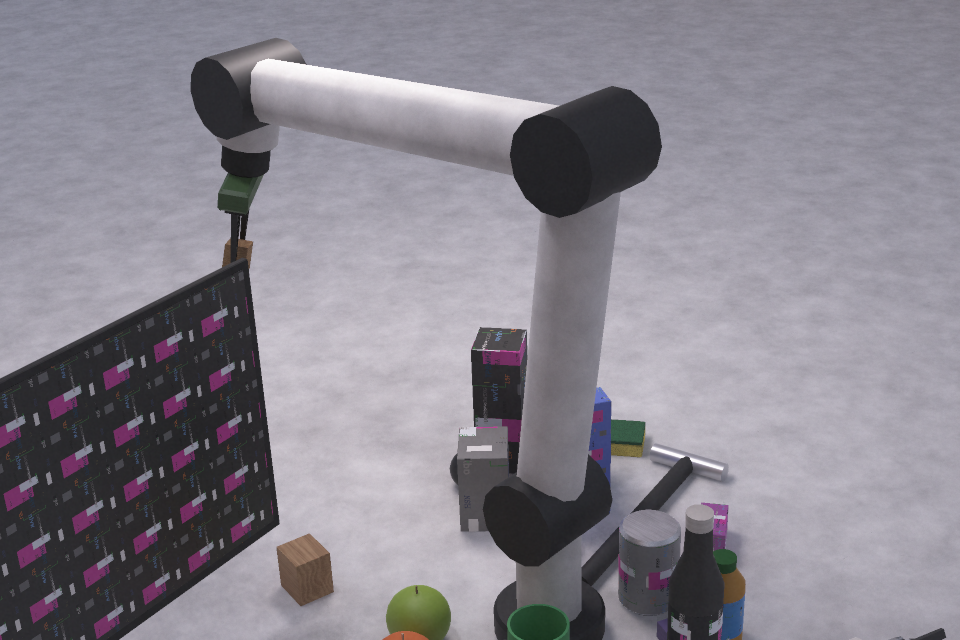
Comparing how far the box near x=479, y=471 and the bottle near x=696, y=582 are from the camera, the farther is the box.
Comparing how far the block near x=305, y=569 and the point at x=429, y=102 are from the camera, the farther is the block near x=305, y=569.
Comparing how far the point at x=902, y=250 and the point at x=505, y=6 are from the camera, the farther is the point at x=505, y=6.
Comparing how far the point at x=564, y=623 and the point at x=457, y=377 are from the camera, the farther is the point at x=457, y=377.
